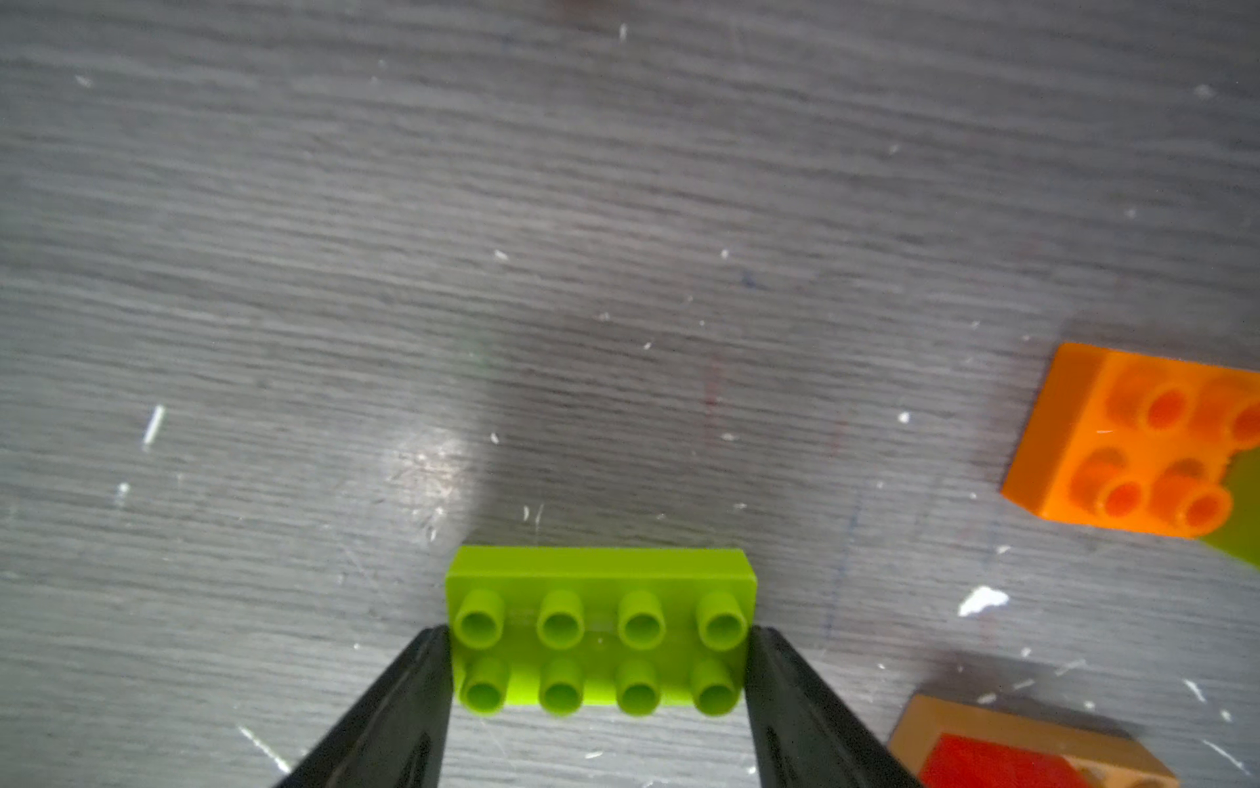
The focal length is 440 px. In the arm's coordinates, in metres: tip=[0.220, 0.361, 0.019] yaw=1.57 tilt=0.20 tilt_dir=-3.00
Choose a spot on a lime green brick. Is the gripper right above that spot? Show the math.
Lime green brick: pixel (599, 612)
Where the gripper would land: (615, 647)
Error right in the image: about -0.003 m
Error up in the image: about 0.011 m
Image right, in the arm's axes = (cos(yaw), sin(yaw)) = (cos(1.57), sin(1.57)) = (0.001, 1.000)
Image up, in the arm's axes = (-sin(yaw), cos(yaw)) = (-1.000, 0.001)
Move = error right * image right + error up * image up = -0.003 * (0.001, 1.000) + 0.011 * (-1.000, 0.001) = (-0.011, -0.003) m
Target = tip + move = (0.220, 0.361) + (-0.011, -0.003) = (0.209, 0.358) m
Length of the move = sqrt((-0.011)^2 + (-0.003)^2) = 0.011 m
Lined up (within 0.02 m)? 0.011 < 0.02, so yes
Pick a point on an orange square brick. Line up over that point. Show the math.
Orange square brick: pixel (1133, 444)
Where the gripper would land: (615, 647)
Error right in the image: about 0.094 m
Error up in the image: about 0.045 m
Image right, in the arm's axes = (cos(yaw), sin(yaw)) = (cos(1.57), sin(1.57)) = (0.001, 1.000)
Image up, in the arm's axes = (-sin(yaw), cos(yaw)) = (-1.000, 0.001)
Move = error right * image right + error up * image up = 0.094 * (0.001, 1.000) + 0.045 * (-1.000, 0.001) = (-0.045, 0.094) m
Target = tip + move = (0.220, 0.361) + (-0.045, 0.094) = (0.175, 0.455) m
Length of the move = sqrt((-0.045)^2 + 0.094^2) = 0.104 m
Lined up before the move (within 0.02 m)? 0.104 >= 0.02, so no
